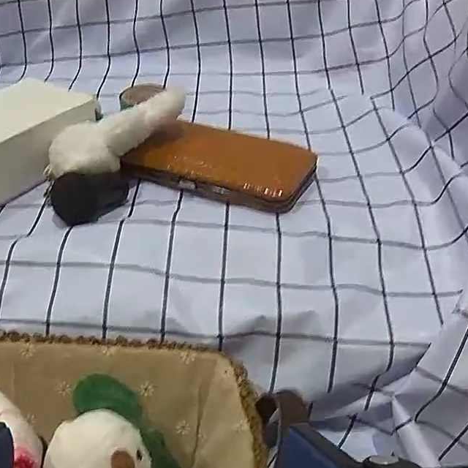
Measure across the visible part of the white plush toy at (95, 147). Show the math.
True span ~ 10.6 cm
Opposite edges: (48, 166), (179, 115)
Span in pixels = sqrt((179 - 48)**2 + (166 - 115)**2) = 141 px
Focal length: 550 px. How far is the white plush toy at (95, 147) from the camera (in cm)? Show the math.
Distance = focal length * true span / span in pixels = 550 * 10.6 / 141 = 41.3 cm
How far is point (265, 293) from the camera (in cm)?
32.2
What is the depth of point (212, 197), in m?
0.386
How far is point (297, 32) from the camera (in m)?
0.509
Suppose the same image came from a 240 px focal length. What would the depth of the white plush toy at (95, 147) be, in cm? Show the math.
Distance = focal length * true span / span in pixels = 240 * 10.6 / 141 = 18.0 cm
